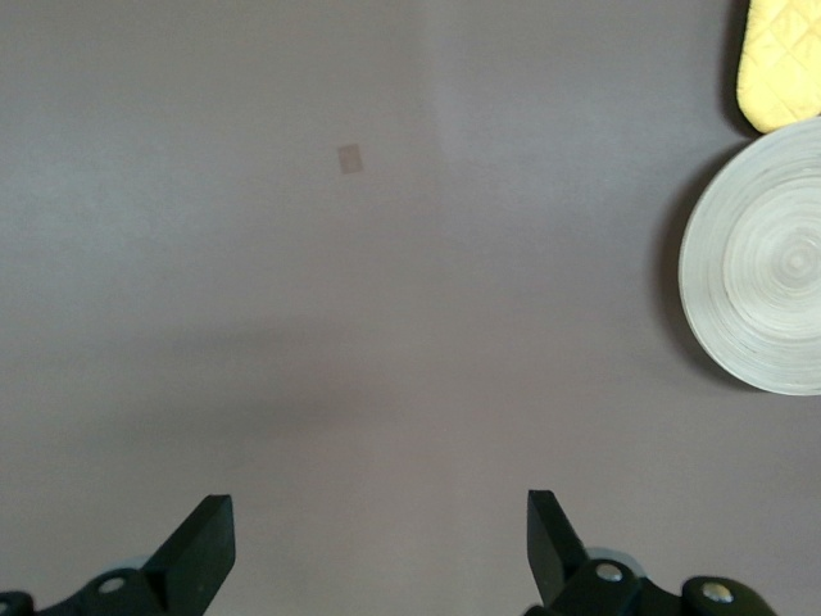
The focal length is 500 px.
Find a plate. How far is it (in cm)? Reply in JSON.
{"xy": [751, 247], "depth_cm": 54.4}
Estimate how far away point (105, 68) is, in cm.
53.1
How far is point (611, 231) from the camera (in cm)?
55.9
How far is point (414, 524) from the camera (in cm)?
61.3
